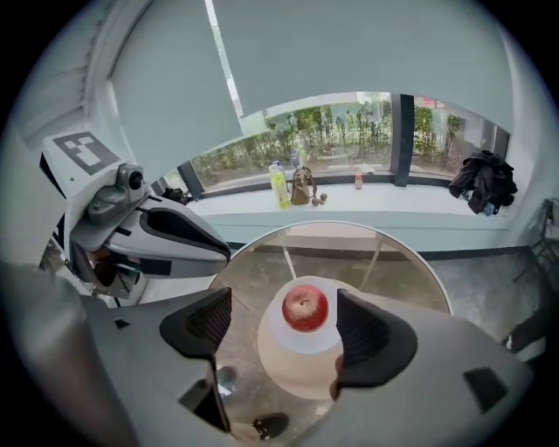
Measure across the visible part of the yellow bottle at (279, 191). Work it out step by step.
True size ≈ 25.1 cm
Endpoints: (274, 164), (283, 209)
Apparent size = sqrt((283 - 274)^2 + (209 - 164)^2) = 46 px
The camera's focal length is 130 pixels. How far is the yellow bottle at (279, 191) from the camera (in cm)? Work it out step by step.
Distance = focal length * true size / apparent size = 130 * 25.1 / 46 = 70.9 cm
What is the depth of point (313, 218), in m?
0.680
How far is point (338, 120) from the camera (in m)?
0.656
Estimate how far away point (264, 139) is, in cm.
86.9
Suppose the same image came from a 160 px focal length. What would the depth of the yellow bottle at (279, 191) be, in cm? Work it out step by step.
Distance = focal length * true size / apparent size = 160 * 25.1 / 46 = 87.3 cm
